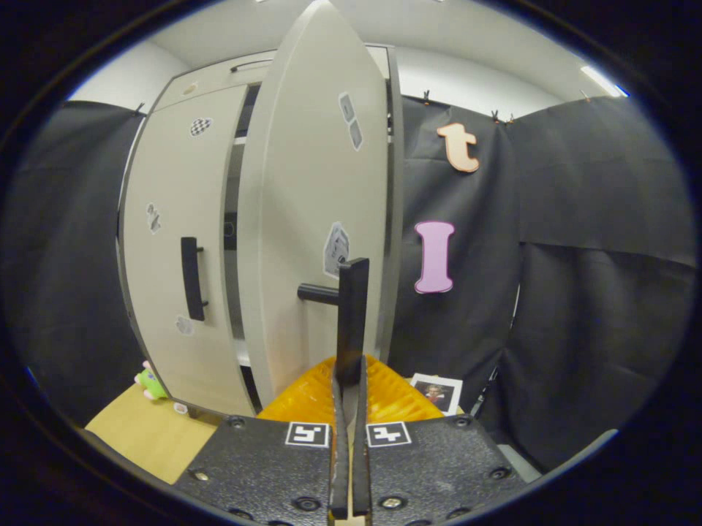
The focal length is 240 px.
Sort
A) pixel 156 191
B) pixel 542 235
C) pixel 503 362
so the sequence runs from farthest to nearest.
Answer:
pixel 503 362 → pixel 542 235 → pixel 156 191

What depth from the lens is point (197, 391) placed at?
380 mm

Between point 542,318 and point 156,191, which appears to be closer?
point 156,191

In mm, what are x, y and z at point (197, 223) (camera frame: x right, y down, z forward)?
(-243, -74, 312)

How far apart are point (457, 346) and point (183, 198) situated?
1157mm

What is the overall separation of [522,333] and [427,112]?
4.093 feet

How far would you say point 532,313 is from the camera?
0.791m

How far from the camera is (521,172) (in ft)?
2.620

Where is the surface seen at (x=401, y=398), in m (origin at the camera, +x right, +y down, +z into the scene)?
(0.023, 0.068, 0.086)

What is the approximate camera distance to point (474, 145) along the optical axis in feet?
2.729

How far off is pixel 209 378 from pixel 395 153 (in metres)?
0.585

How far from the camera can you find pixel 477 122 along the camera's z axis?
2.694ft

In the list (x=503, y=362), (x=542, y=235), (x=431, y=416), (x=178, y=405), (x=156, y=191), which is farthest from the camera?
(x=503, y=362)

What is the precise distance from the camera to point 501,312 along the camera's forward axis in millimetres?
907

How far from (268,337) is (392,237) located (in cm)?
25.0

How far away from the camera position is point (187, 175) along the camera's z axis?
297 mm

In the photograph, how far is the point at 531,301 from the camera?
802 mm

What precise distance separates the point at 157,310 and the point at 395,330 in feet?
2.779

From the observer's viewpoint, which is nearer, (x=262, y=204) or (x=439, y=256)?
(x=262, y=204)

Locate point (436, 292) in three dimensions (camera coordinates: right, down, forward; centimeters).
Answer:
(34.8, 13.5, 90.4)

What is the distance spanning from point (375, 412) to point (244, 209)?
117mm

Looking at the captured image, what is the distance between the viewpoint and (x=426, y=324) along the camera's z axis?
929 millimetres
